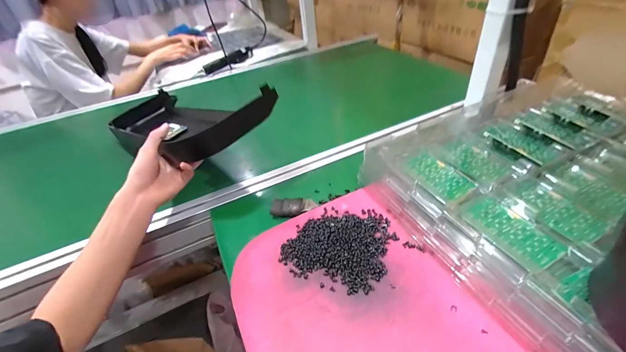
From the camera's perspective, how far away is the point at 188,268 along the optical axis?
3.612 ft

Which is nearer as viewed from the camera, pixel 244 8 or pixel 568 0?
pixel 568 0

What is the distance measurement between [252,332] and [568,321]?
306 mm

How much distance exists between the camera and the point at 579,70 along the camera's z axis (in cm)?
86.2

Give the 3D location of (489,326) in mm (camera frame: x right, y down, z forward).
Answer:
(184, 157, 311)

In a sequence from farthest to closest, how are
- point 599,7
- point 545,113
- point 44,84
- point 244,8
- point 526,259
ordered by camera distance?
point 244,8
point 44,84
point 599,7
point 545,113
point 526,259

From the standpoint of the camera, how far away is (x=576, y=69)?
2.837 feet

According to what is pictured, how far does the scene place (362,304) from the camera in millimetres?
343

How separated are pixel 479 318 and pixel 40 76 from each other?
1412 mm

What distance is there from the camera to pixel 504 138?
447 mm

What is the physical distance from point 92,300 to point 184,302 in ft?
2.408

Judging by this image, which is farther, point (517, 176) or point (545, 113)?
point (545, 113)

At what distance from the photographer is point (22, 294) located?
0.449m

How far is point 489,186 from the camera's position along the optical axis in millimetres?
389

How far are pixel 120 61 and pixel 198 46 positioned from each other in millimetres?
505

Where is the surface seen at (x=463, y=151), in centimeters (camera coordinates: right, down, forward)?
(23.1, -3.7, 45.7)

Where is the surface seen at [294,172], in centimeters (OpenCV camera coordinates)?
(-3.4, -0.7, 56.1)

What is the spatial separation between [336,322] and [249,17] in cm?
163.8

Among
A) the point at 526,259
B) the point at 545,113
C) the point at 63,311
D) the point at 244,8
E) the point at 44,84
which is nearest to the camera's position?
the point at 526,259

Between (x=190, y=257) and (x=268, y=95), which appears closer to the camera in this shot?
(x=268, y=95)

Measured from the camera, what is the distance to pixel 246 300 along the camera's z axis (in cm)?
36.2

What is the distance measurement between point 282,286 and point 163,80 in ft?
3.124

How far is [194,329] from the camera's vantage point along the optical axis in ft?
3.490
